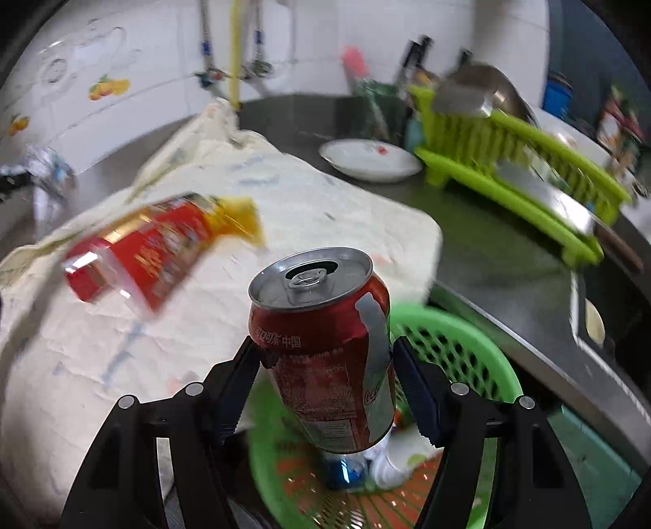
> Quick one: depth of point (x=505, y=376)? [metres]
About 0.199 metres from the camera.
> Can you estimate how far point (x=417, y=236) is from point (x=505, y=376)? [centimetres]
It comes to 18.6 centimetres.
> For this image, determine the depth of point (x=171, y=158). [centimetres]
Point (x=171, y=158) sits about 42.8 centimetres away.
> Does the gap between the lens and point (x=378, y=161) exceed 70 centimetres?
no
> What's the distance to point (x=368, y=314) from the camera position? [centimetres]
Roughly 9.3 centimetres.
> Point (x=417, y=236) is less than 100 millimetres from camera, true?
no
